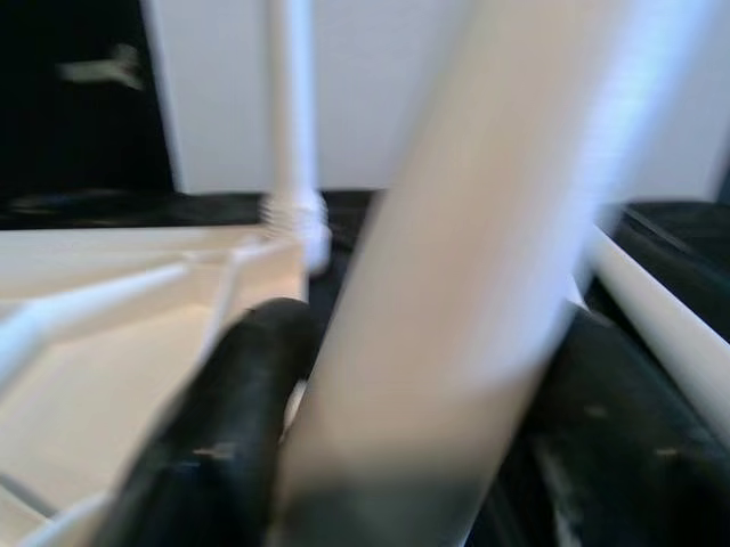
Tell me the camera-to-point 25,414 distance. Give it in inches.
I'd say 9.5 inches.
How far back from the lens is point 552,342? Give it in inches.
I'd estimate 2.6 inches.
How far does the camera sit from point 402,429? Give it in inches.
It's 2.5 inches away.
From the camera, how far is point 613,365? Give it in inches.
Estimated at 2.4 inches.
